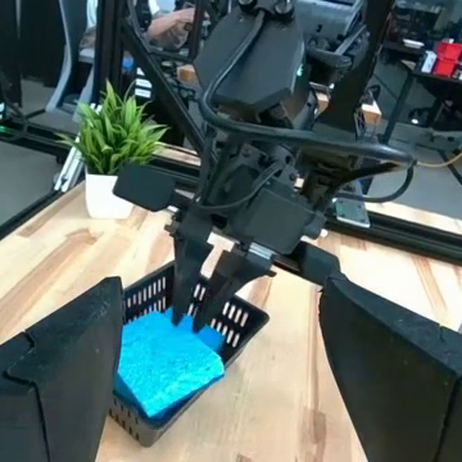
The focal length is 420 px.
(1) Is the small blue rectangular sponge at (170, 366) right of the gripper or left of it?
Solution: left
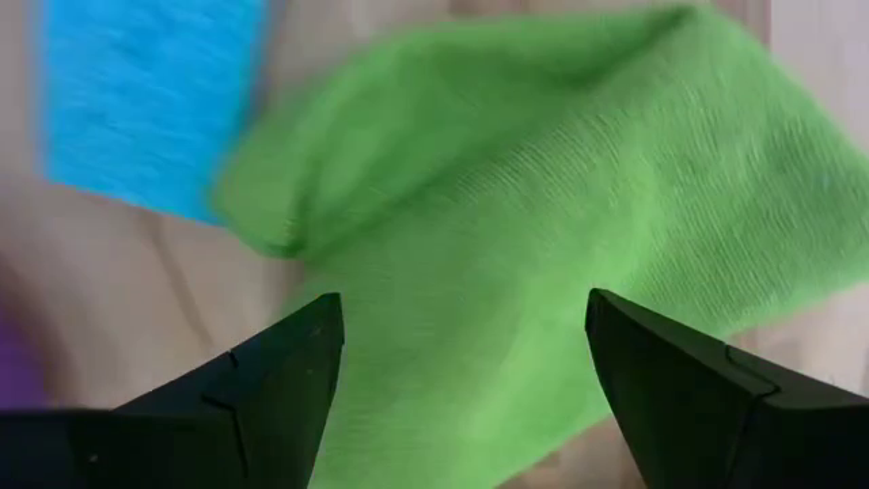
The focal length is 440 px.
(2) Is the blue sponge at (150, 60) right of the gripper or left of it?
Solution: left
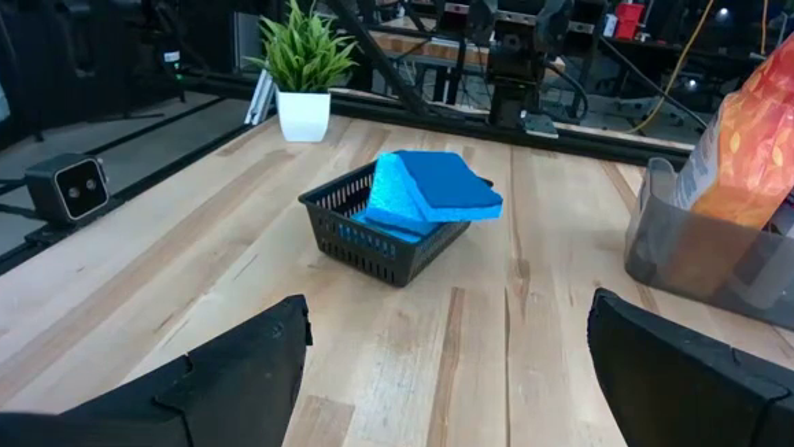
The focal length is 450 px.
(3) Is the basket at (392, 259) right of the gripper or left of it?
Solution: left
